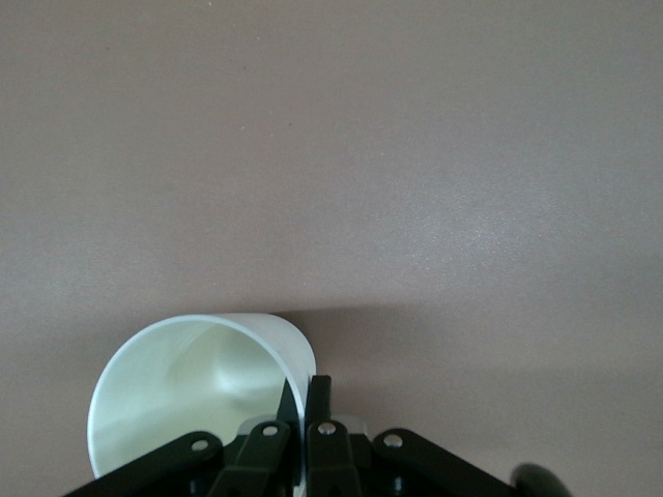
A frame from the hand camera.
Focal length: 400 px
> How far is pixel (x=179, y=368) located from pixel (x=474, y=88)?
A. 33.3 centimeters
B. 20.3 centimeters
B.
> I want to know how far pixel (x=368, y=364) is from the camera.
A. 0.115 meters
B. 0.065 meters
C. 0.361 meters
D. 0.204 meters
D.
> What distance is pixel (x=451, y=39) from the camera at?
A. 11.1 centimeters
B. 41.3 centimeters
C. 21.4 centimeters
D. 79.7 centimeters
C.
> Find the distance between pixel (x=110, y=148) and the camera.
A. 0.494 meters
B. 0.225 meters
B.
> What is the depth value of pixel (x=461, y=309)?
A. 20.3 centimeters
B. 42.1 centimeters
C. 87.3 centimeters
A.
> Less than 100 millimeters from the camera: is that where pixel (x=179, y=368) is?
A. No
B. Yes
A.
